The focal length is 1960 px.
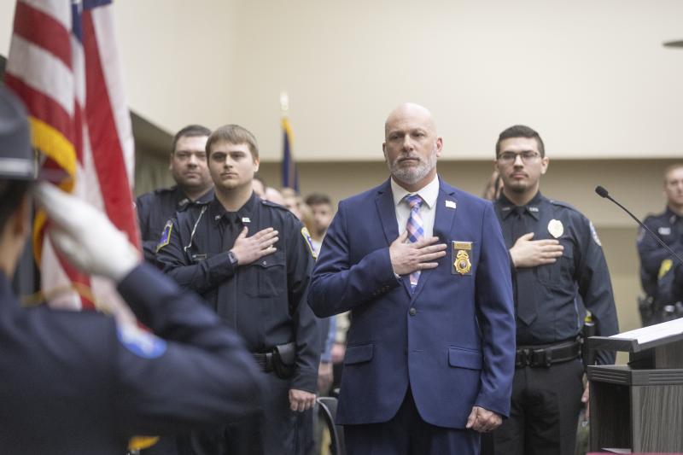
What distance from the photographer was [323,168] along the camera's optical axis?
18531 millimetres

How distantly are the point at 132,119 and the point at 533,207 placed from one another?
5907mm

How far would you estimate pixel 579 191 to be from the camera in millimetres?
18031

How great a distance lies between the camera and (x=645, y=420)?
527 cm

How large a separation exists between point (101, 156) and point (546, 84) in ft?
44.2

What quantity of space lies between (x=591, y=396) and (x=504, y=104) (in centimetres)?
1179

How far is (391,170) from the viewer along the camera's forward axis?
6.38m

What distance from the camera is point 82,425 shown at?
2559 millimetres

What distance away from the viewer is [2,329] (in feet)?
8.10

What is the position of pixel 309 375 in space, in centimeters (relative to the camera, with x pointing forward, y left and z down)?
(702, 11, 53)

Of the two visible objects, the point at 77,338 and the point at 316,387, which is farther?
the point at 316,387

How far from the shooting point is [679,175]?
13.1 m

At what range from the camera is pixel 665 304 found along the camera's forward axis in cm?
1228

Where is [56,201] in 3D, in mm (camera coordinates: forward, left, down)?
(2641, 384, -36)

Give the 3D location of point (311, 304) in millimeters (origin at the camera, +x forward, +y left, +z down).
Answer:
(6324, 98, 248)

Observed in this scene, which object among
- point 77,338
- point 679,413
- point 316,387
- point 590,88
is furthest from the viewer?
point 590,88

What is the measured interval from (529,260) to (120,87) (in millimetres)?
3602

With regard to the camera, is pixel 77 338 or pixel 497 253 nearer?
pixel 77 338

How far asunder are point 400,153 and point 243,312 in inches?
40.3

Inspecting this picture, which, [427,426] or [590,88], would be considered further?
[590,88]

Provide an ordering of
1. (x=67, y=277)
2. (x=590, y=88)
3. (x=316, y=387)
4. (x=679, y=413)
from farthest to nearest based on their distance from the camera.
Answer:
(x=590, y=88)
(x=316, y=387)
(x=679, y=413)
(x=67, y=277)

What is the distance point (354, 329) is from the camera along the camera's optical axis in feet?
20.3

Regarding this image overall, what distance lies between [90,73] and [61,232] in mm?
1656
